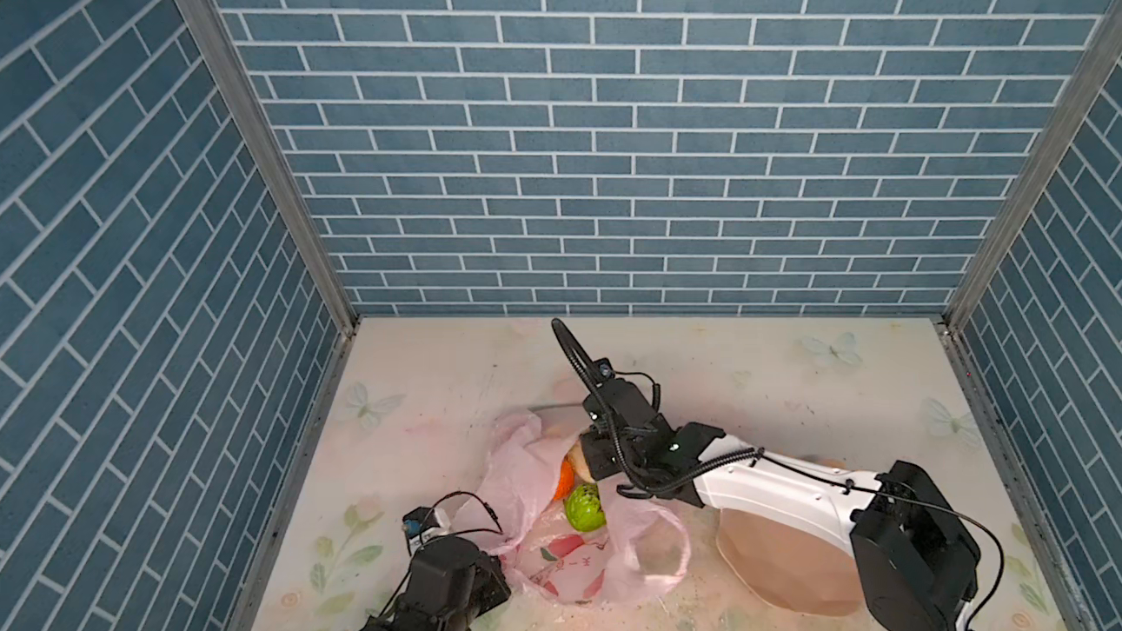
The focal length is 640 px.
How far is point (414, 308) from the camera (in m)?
1.27
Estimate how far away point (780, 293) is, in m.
1.23
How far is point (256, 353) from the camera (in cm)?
97.4
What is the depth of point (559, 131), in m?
0.97
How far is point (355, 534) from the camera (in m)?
0.95
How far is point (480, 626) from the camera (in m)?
0.87
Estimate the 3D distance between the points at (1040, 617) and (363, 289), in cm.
123.3
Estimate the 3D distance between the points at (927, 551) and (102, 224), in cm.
88.4
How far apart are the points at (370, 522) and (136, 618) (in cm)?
29.2
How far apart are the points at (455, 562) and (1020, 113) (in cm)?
100.6
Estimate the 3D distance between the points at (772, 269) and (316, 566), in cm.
89.7
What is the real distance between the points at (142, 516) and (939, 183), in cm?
121.5
